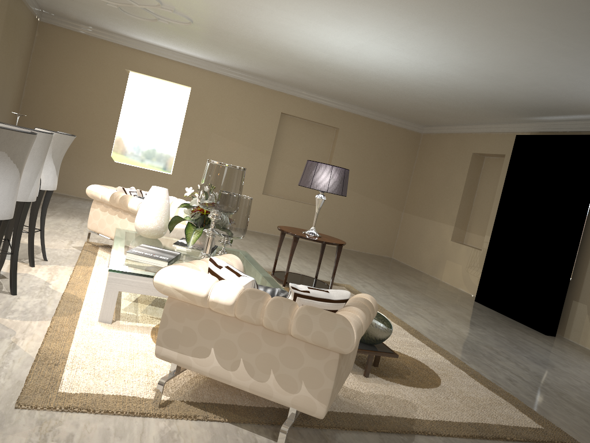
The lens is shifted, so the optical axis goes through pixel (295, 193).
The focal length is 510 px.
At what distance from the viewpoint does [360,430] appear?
2232 millimetres

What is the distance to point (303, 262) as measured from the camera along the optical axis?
6.32 metres

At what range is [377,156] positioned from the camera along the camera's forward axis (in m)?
8.69

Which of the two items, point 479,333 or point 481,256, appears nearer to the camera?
point 479,333

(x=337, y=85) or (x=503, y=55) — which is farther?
(x=337, y=85)

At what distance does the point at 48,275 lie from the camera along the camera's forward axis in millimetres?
3382

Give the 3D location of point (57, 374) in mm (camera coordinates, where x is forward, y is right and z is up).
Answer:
(2068, -963, -731)

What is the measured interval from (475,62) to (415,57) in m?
0.57

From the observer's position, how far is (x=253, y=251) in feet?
20.4

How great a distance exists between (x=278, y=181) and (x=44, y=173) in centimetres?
510

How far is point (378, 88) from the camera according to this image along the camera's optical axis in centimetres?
663

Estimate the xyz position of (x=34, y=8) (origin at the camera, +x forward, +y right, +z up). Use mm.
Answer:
(6396, -3261, 2326)

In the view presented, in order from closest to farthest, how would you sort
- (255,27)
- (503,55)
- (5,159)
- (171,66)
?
(5,159)
(503,55)
(255,27)
(171,66)

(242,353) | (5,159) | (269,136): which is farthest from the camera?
(269,136)

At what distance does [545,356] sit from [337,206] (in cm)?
458

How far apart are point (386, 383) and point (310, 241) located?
5.66 metres

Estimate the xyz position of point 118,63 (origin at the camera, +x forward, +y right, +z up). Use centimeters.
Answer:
(729, -251, 187)

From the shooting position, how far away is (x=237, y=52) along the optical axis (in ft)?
21.2

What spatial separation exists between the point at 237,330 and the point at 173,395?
443 millimetres

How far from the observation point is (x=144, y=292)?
2.78 meters

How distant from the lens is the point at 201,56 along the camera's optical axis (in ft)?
24.1

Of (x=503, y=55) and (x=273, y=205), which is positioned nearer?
(x=503, y=55)

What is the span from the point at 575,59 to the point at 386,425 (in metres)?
3.11
